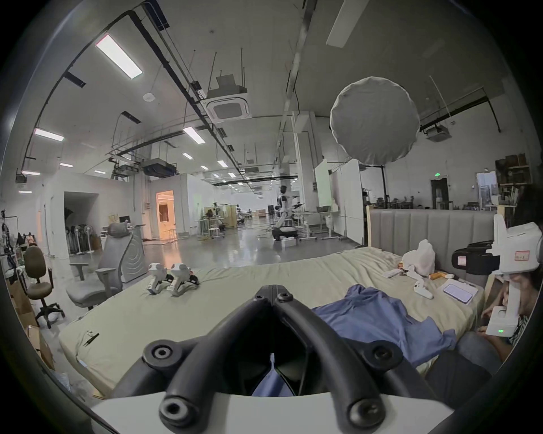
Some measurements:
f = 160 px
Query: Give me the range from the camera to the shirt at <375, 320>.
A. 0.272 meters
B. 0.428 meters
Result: B.
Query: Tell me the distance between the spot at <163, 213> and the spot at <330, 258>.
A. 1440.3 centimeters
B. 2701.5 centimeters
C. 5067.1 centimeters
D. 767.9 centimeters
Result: D.
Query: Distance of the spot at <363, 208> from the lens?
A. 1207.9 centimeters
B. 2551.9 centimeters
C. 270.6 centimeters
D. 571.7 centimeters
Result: C.
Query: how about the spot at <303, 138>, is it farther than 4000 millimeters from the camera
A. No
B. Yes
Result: B.
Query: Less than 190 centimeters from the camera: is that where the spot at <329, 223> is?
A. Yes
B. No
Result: B.
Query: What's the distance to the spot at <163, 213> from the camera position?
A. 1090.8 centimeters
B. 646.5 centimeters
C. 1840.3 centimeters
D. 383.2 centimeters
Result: B.
